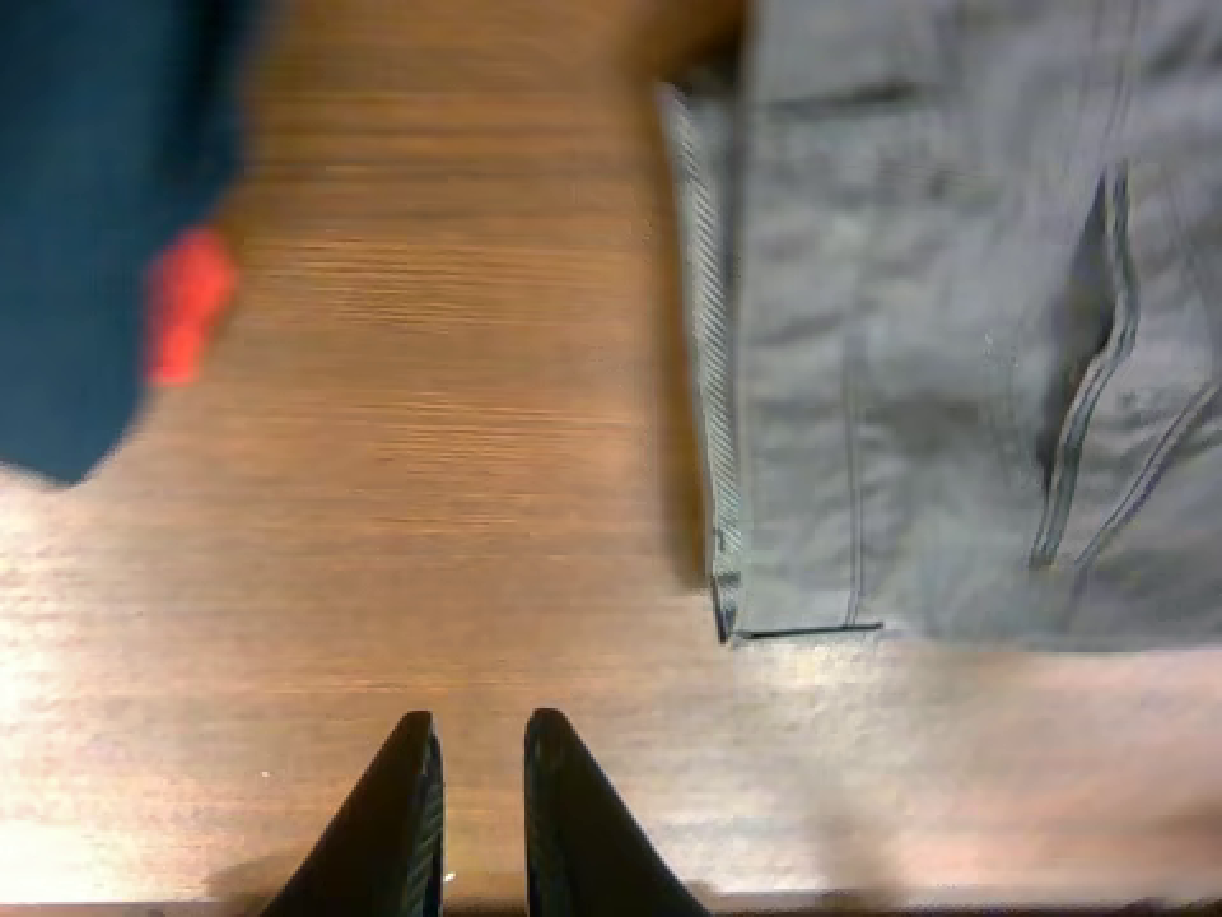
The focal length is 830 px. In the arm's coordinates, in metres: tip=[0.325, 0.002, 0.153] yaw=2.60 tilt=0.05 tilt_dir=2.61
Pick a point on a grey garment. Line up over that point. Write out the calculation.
Grey garment: at (994, 233)
Spot straight below the gripper: (464, 329)
Error right in the image ≈ 0.135 m
Error up in the image ≈ 0.033 m
Image right, in the arm's axes = (cos(yaw), sin(yaw)) = (cos(2.60), sin(2.60)) = (-0.857, 0.516)
Image up, in the arm's axes = (-sin(yaw), cos(yaw)) = (-0.516, -0.857)
Move = error right · image right + error up · image up = 0.135 · (-0.857, 0.516) + 0.033 · (-0.516, -0.857) = (-0.133, 0.041) m
Goal = tip + move = (0.325, 0.002) + (-0.133, 0.041) = (0.192, 0.043) m
Length of the move = √((-0.133)² + 0.041²) = 0.139 m
Lined up before the move (within 0.02 m)? 0.139 ≥ 0.02, so no
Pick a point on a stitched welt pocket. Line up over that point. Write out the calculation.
Stitched welt pocket: at (1146, 390)
Spot straight below the gripper: (464, 329)
Error right in the image ≈ 0.190 m
Error up in the image ≈ -0.009 m
Image right, in the arm's axes = (cos(yaw), sin(yaw)) = (cos(2.60), sin(2.60)) = (-0.857, 0.516)
Image up, in the arm's axes = (-sin(yaw), cos(yaw)) = (-0.516, -0.857)
Move = error right · image right + error up · image up = 0.190 · (-0.857, 0.516) + (-0.009) · (-0.516, -0.857) = (-0.158, 0.106) m
Goal = tip + move = (0.325, 0.002) + (-0.158, 0.106) = (0.167, 0.108) m
Length of the move = √((-0.158)² + 0.106²) = 0.190 m
Lined up before the move (within 0.02 m)? 0.190 ≥ 0.02, so no
